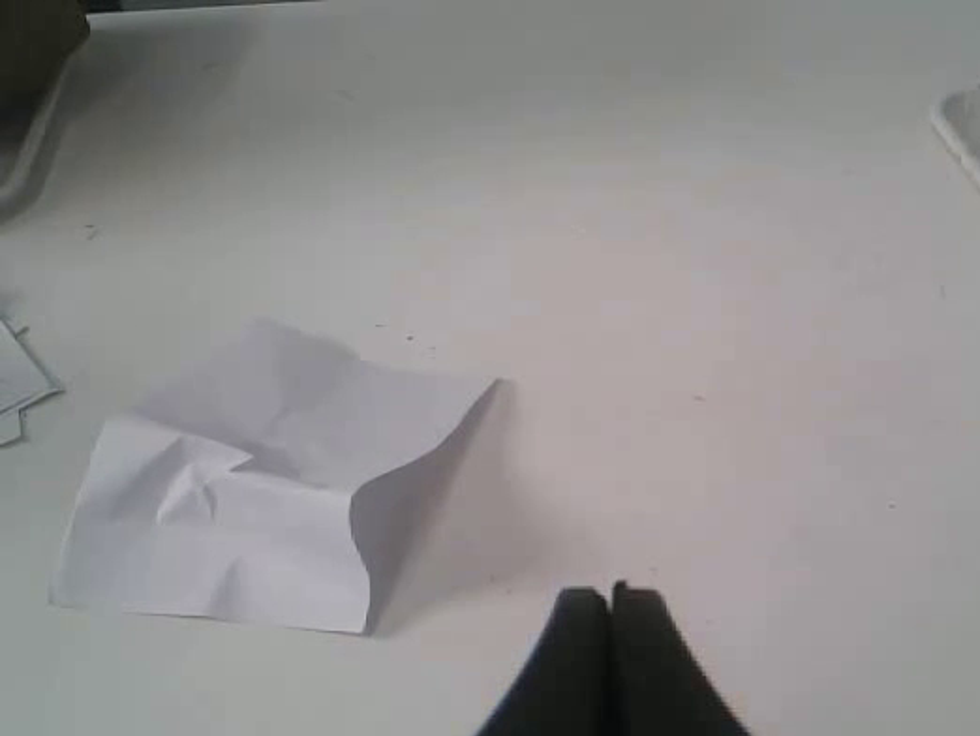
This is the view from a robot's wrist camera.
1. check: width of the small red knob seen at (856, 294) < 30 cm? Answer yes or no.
No small red knob visible.
